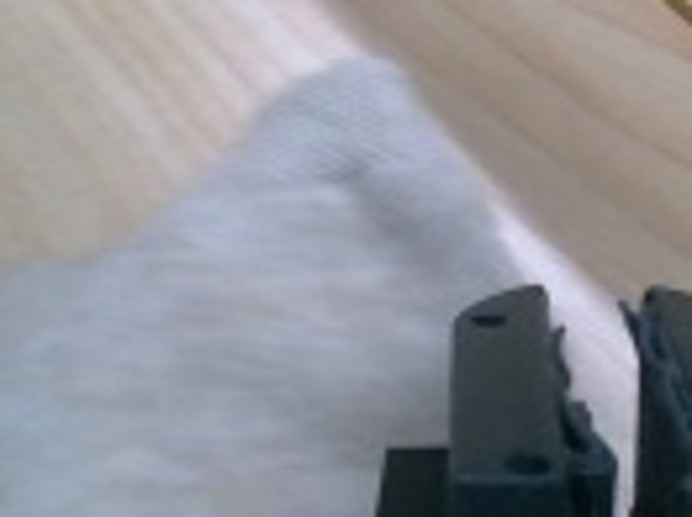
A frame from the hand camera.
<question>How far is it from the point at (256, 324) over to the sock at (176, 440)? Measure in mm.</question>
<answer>11</answer>
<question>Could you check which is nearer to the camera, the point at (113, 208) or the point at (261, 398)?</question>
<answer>point at (261, 398)</answer>
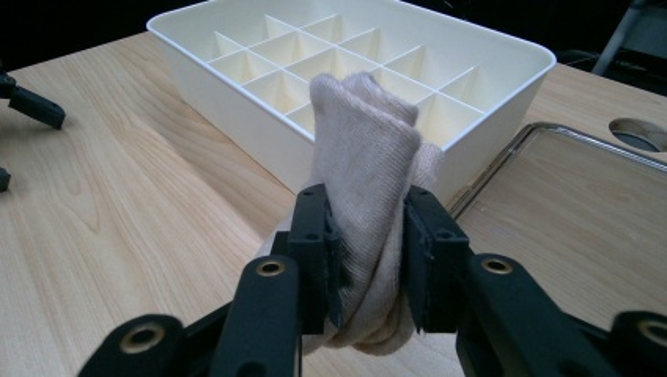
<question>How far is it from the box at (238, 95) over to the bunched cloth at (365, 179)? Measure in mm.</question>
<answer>170</answer>
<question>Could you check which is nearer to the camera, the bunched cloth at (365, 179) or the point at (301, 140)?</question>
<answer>bunched cloth at (365, 179)</answer>
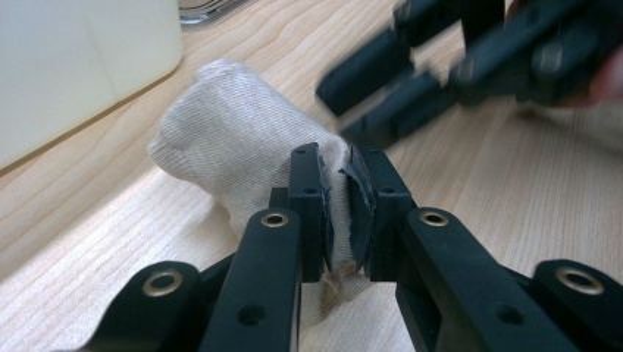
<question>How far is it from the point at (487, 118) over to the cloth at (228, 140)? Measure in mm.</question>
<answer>169</answer>
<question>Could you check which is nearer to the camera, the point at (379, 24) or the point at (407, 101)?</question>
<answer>point at (407, 101)</answer>
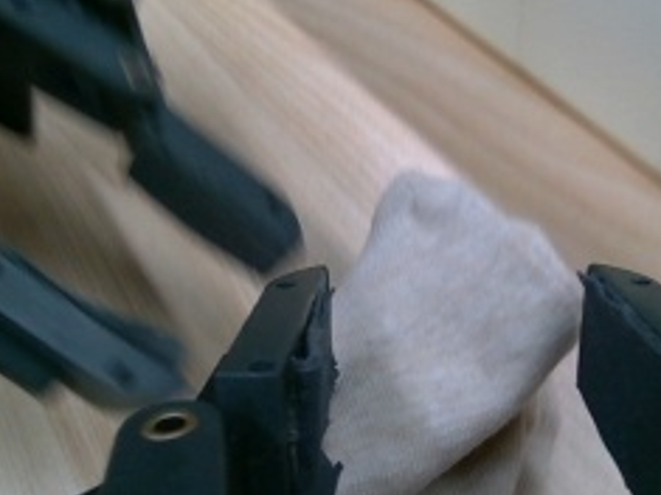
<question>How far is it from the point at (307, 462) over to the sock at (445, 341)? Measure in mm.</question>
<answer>31</answer>
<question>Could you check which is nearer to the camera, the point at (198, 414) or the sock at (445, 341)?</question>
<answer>point at (198, 414)</answer>
